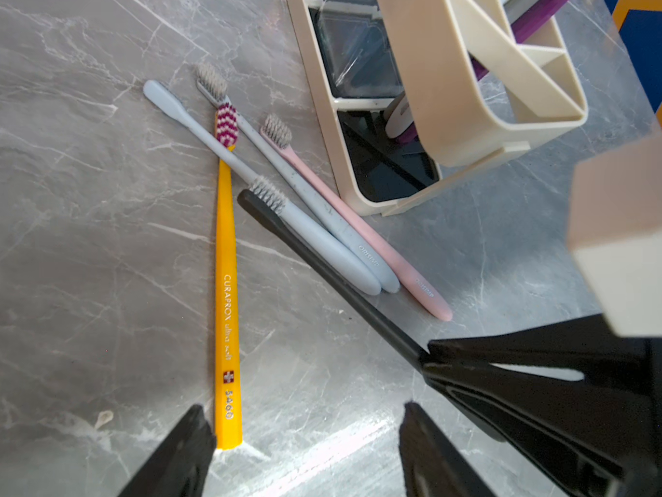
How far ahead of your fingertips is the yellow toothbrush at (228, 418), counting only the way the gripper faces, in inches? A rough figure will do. The remaining forward travel before the fingers are even with the yellow toothbrush at (228, 418) is 2in.
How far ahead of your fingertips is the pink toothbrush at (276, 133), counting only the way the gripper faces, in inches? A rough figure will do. The remaining forward travel before the fingers are even with the pink toothbrush at (276, 133) is 6in.
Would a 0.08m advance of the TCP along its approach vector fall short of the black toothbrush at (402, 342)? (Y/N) N
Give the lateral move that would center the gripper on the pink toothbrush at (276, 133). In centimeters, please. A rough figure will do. Measured left/right from the fingertips, the pink toothbrush at (276, 133) sits 2cm to the left.
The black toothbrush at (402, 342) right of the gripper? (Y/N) Y
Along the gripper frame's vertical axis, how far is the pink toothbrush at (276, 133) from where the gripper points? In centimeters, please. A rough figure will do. The TCP, moving up or down in the gripper's frame to center on the pink toothbrush at (276, 133), needs to go 5cm up.
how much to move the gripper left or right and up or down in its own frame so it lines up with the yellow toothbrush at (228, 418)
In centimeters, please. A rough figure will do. In the gripper's own frame, pointing the fingers straight at the yellow toothbrush at (228, 418) calls for a shift of 4cm to the left and 6cm down.
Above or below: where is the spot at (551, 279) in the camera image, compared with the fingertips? The spot at (551, 279) appears above the fingertips in the camera image.
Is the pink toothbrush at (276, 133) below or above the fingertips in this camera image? In the camera image, the pink toothbrush at (276, 133) is above the fingertips.
